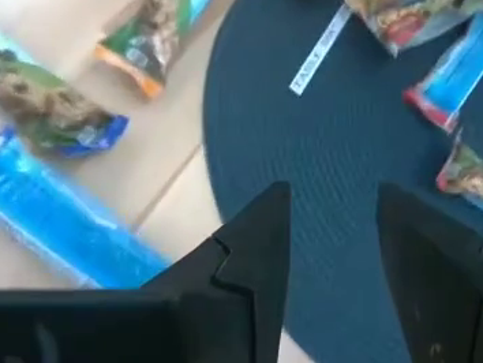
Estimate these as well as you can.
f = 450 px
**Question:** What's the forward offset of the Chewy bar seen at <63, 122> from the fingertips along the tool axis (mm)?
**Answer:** 109 mm.

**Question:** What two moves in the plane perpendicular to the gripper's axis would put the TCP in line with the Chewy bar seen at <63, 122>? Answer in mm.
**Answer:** Left: 125 mm; down: 20 mm.

